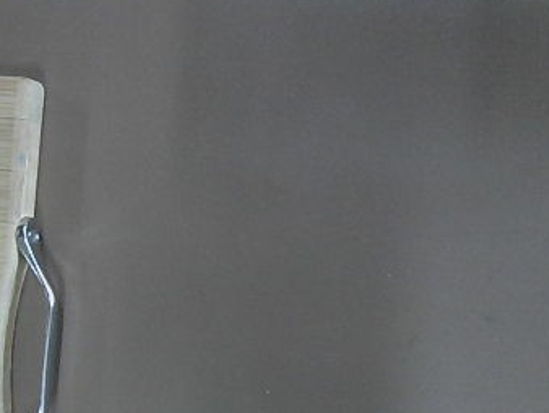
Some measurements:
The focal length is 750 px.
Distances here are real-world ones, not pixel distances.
the point at [200, 343] distance from the point at [143, 60] = 5.0 in
the point at [51, 124] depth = 13.2 in
the point at [195, 378] ↔ the point at [8, 28] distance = 7.0 in
d(the point at [293, 122], the point at [492, 199]) = 3.5 in
range to the point at [143, 60] = 13.0 in
the point at [8, 28] range from camera = 13.3 in
depth reading for the point at [293, 122] = 12.6 in
